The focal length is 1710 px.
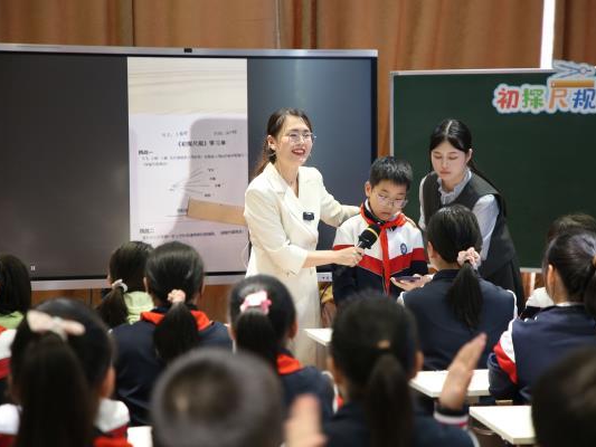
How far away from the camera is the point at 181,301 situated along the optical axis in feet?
17.5

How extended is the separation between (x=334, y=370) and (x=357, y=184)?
18.2 ft

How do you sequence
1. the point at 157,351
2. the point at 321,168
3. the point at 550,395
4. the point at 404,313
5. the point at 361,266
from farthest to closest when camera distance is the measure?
1. the point at 321,168
2. the point at 361,266
3. the point at 157,351
4. the point at 404,313
5. the point at 550,395

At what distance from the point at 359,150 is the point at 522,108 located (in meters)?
1.03

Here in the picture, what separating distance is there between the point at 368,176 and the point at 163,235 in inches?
46.5

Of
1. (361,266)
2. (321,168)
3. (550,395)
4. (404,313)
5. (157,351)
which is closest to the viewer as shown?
(550,395)

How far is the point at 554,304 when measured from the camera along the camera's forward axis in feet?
18.4

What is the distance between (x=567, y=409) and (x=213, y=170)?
258 inches

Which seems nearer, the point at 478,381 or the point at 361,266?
the point at 478,381

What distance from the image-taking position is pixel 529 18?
10.6 m

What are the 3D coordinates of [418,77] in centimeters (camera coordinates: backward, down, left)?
(-968, -83, -69)

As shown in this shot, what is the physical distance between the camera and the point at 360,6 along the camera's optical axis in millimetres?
10411

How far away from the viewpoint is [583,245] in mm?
5301

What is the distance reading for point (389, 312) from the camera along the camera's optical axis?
3717 millimetres

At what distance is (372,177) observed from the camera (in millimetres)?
7755

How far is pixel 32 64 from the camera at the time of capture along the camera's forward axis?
8495mm

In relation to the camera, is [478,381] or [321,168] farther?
[321,168]

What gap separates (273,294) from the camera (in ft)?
15.1

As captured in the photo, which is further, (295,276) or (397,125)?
(397,125)

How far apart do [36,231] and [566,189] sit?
3021mm

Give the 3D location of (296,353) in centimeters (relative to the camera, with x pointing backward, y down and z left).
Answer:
(-804, 61, 1)

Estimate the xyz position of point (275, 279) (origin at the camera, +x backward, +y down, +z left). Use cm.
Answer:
(-472, 16, 6)

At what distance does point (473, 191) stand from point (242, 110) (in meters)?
1.59
